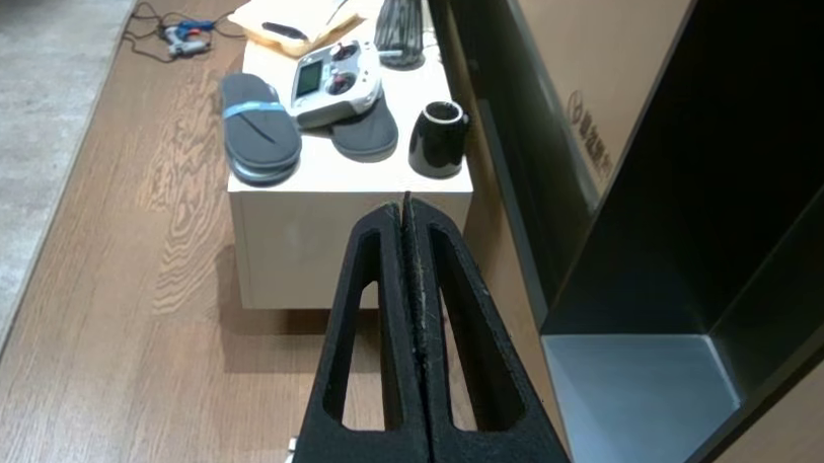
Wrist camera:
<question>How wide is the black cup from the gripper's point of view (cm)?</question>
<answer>8 cm.</answer>
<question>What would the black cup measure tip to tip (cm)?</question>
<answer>12 cm.</answer>
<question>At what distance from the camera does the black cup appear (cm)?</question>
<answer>99 cm.</answer>
